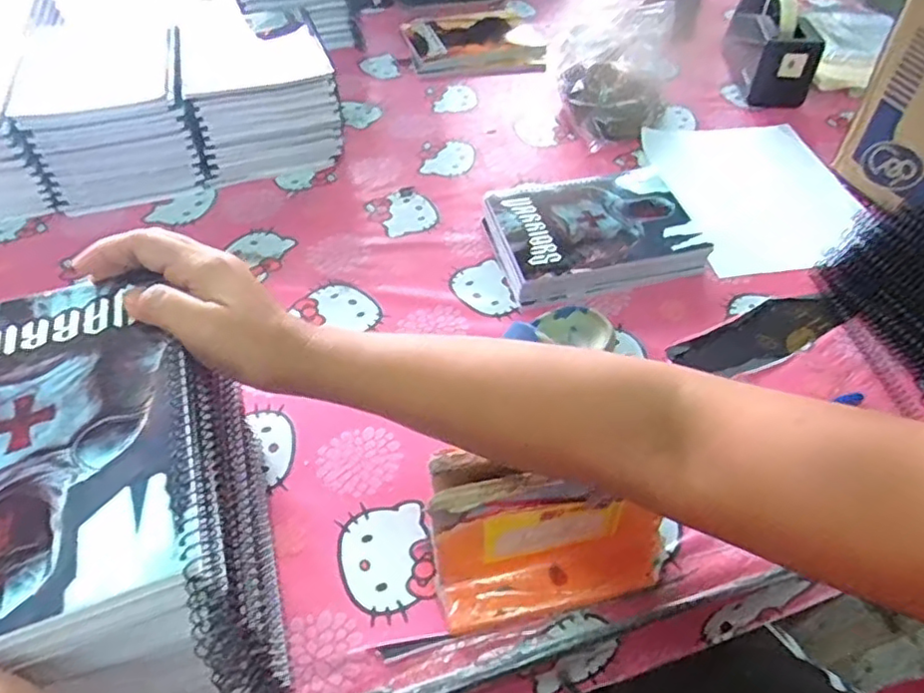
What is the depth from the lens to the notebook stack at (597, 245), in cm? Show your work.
Edge pixels: (504, 276), (712, 244)
Actual size across the view: about 22.0 cm
Apparent size = sqrt((712 - 504)^2 + (276 - 244)^2) = 210 px
Focal length: about 640 px
Distance = focal length * actual size / apparent size = 640 * 22.0 / 210 = 67.0 cm
